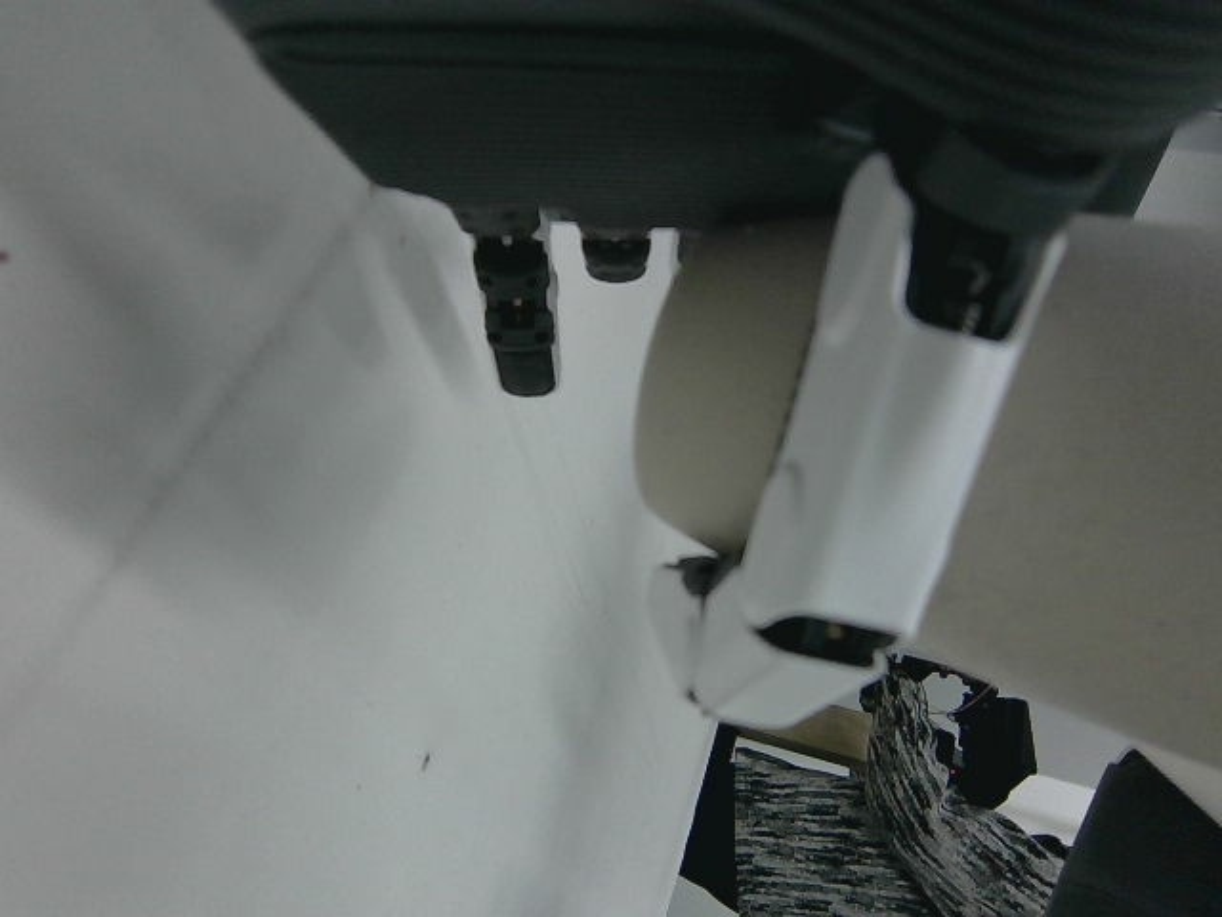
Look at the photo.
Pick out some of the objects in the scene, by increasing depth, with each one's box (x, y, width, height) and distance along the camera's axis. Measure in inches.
1. white plastic part: [653, 157, 411, 569]; 3.2 in
2. black plastic object: [474, 237, 82, 160]; 6.7 in

